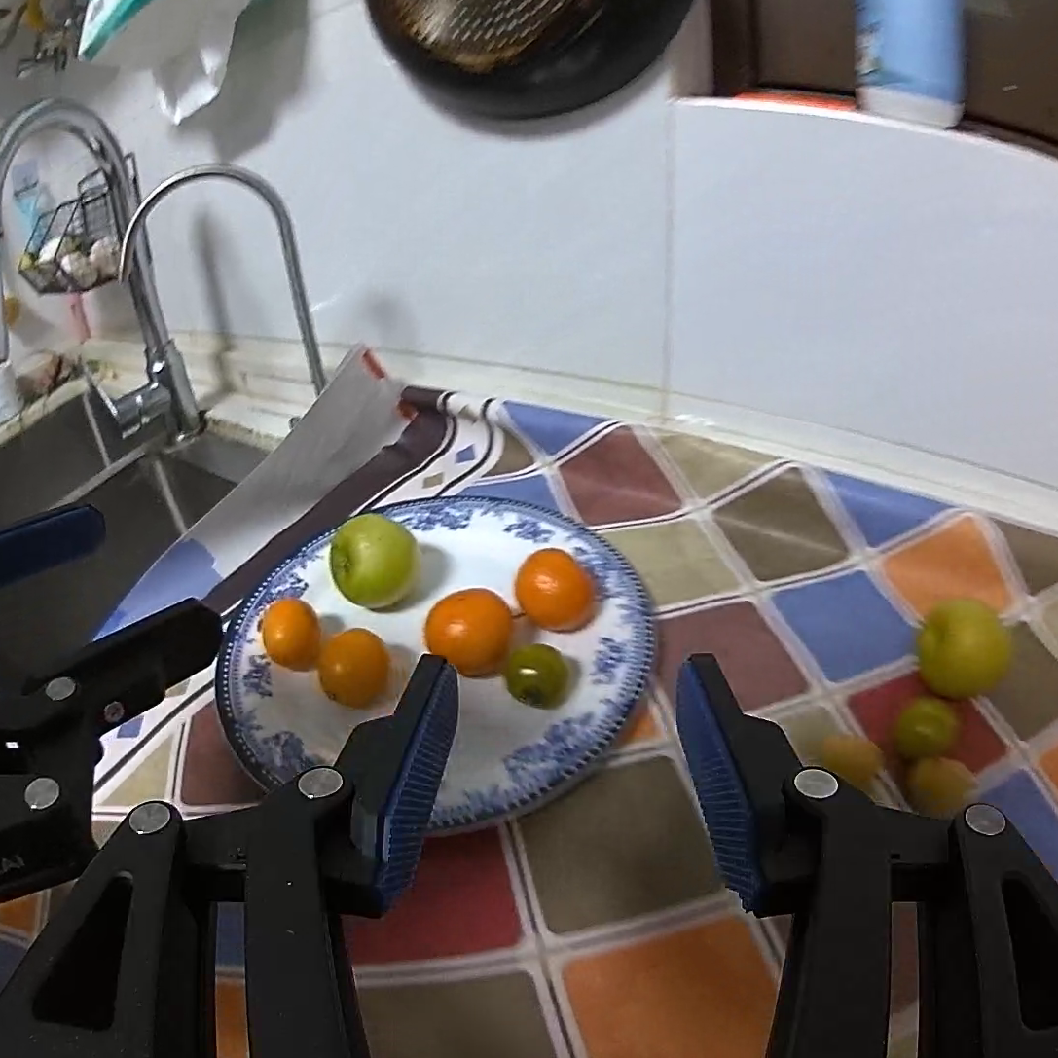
the small green fruit at pixel (x=535, y=674) width (real) (cm): 2.7
Euclidean distance the blue-and-white plate at pixel (x=616, y=665) to the green apple at pixel (x=373, y=562) (cm): 12.9
estimated 3D distance, the checked cloth at pixel (x=669, y=1009) to the small green fruit at pixel (x=535, y=674) (cm): 14.8
